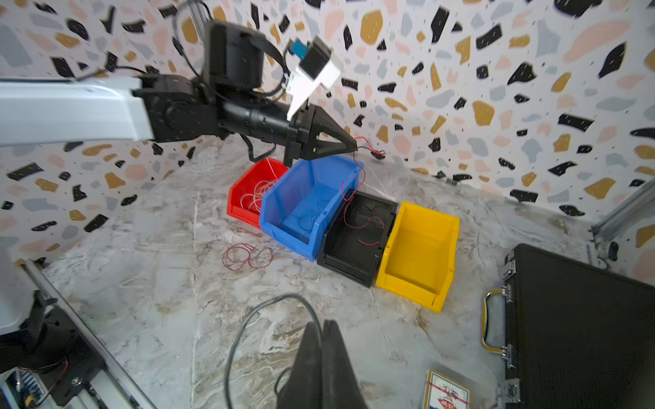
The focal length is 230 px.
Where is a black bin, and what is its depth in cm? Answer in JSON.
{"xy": [348, 267], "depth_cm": 46.8}
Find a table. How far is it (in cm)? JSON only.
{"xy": [159, 282], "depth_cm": 52.2}
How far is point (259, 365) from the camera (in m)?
0.406
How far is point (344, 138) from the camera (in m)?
0.344
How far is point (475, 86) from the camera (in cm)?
50.5
